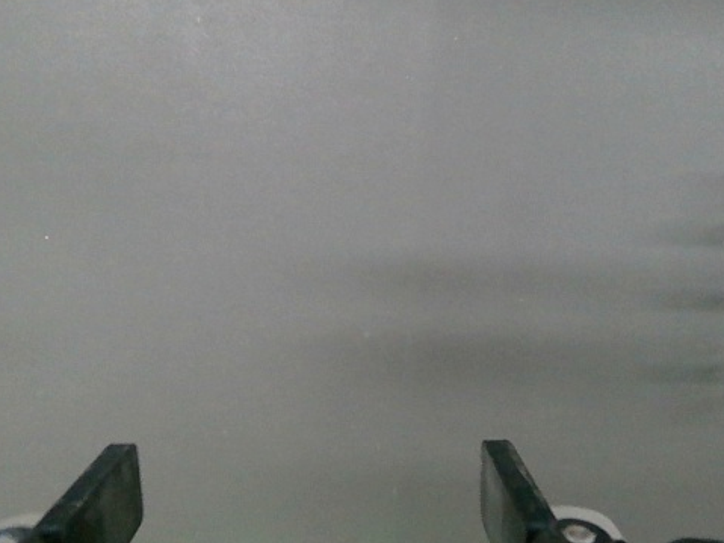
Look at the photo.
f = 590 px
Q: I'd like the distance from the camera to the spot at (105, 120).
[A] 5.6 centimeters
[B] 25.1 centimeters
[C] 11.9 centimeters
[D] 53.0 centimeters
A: D
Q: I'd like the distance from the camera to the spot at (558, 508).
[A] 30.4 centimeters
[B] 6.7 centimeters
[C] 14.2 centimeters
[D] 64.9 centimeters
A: D
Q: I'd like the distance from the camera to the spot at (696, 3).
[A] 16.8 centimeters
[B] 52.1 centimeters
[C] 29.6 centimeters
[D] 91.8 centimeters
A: B
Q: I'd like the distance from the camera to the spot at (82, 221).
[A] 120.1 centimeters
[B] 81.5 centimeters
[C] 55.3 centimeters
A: C
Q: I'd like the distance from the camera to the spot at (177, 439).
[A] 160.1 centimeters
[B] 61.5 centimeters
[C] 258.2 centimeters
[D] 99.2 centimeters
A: B
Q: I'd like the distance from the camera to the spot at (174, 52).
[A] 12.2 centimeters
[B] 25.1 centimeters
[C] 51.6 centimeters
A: C
